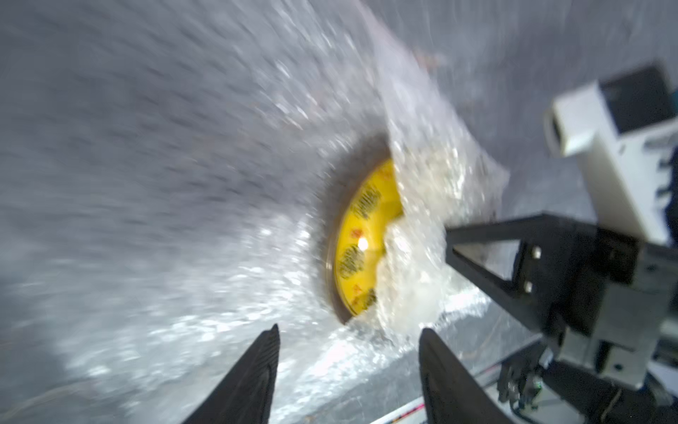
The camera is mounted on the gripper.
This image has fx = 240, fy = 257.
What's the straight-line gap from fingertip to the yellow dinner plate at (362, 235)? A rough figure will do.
I'd put it at 77 mm.
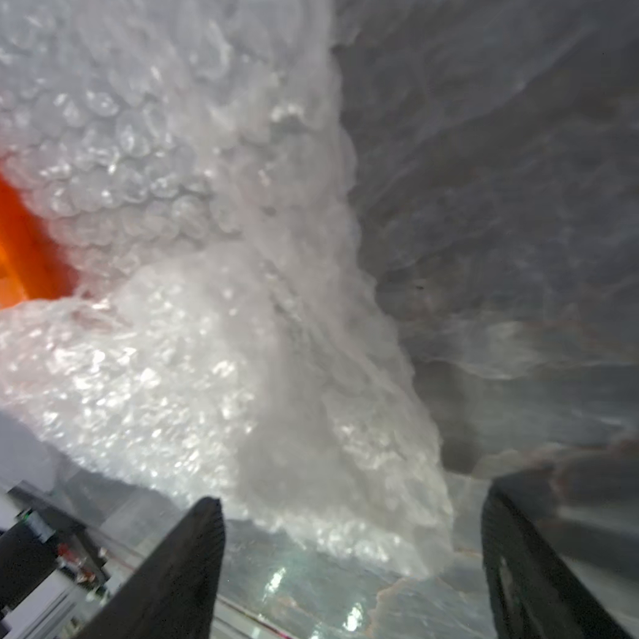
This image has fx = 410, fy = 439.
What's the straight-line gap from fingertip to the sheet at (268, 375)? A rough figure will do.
I'd put it at 38 mm.
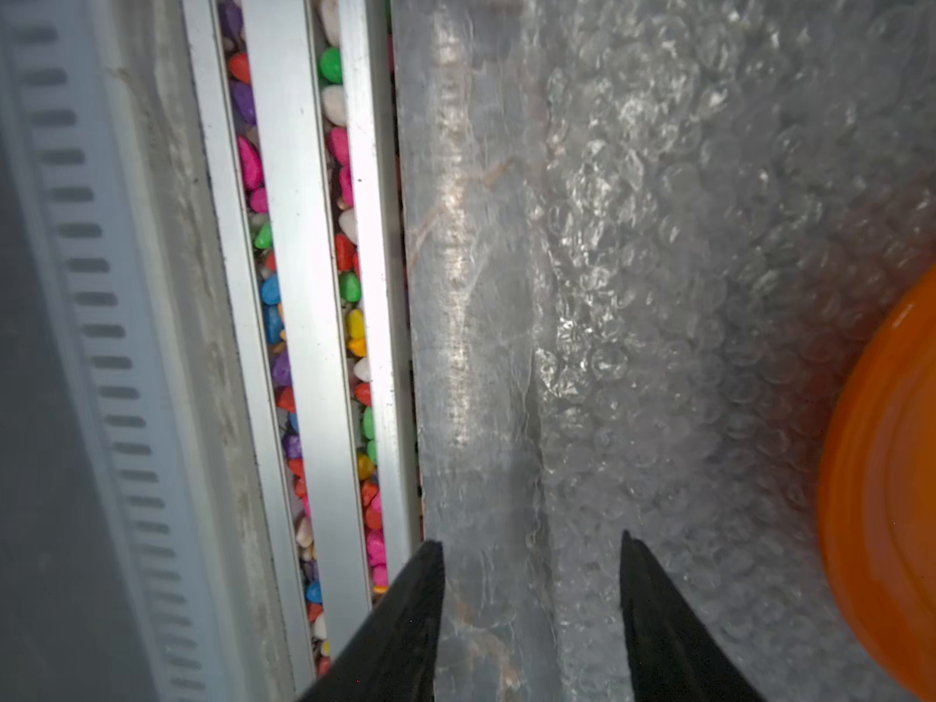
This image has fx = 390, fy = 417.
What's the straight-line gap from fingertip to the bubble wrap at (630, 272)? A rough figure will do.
I'd put it at 78 mm.
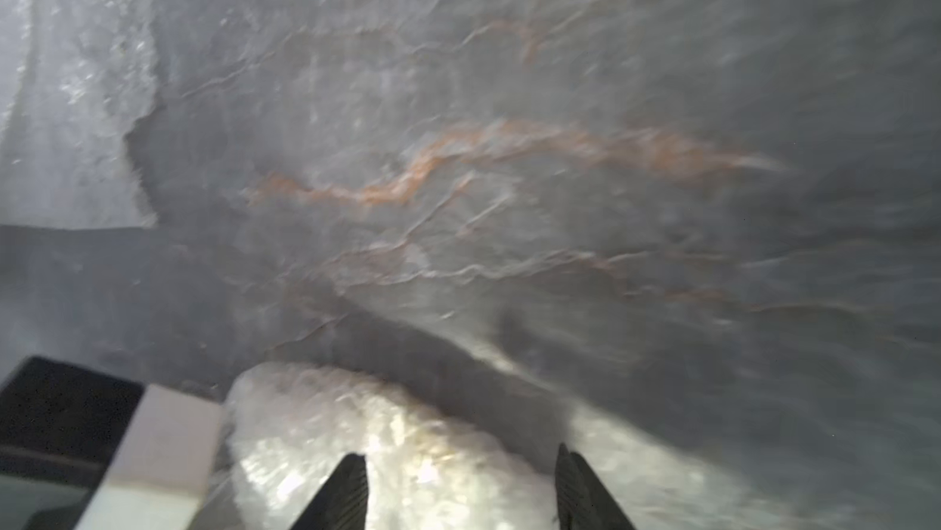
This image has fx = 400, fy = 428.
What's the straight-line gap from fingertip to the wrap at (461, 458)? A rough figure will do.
I'd put it at 31 mm.
